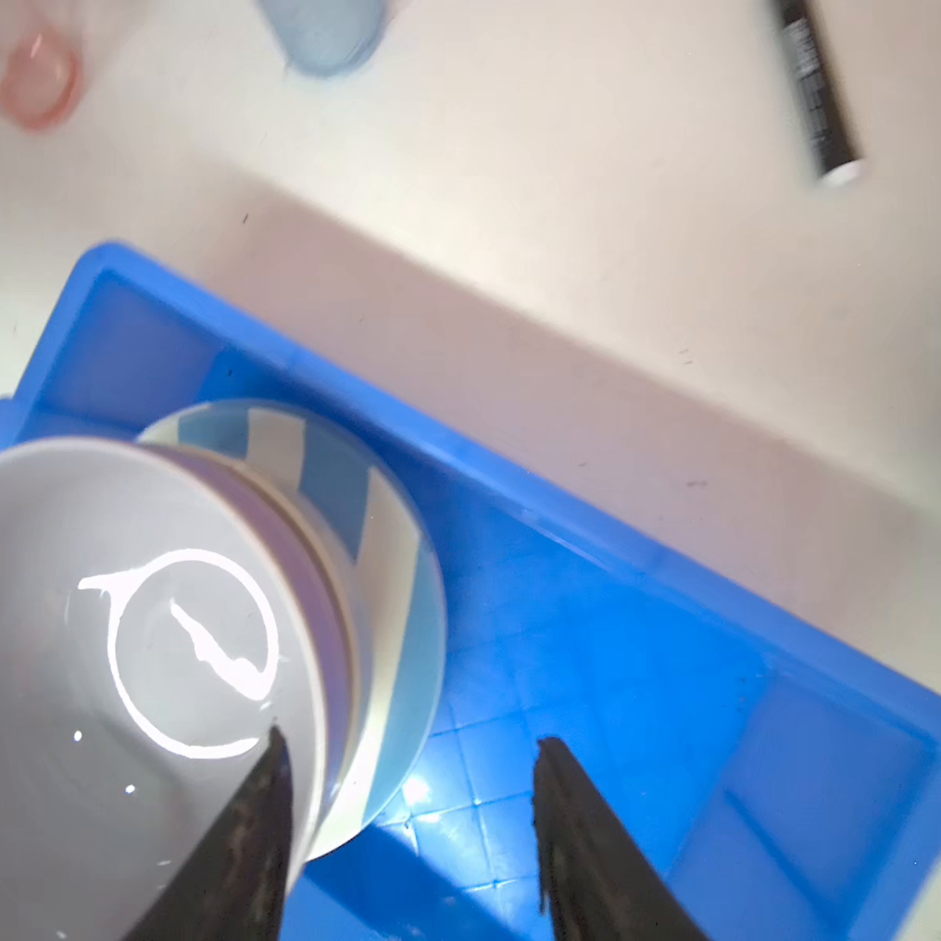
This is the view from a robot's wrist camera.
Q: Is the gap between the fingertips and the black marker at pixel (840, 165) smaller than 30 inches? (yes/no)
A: Yes.
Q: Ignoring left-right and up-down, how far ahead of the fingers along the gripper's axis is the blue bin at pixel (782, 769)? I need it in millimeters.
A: 77 millimeters.
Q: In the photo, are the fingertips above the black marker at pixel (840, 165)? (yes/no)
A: No.
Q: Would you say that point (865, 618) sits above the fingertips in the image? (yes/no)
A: Yes.
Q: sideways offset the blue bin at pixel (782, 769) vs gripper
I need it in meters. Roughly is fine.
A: Right: 0.15 meters.
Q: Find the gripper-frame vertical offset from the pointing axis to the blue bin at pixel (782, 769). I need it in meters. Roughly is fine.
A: Down: 0.11 meters.
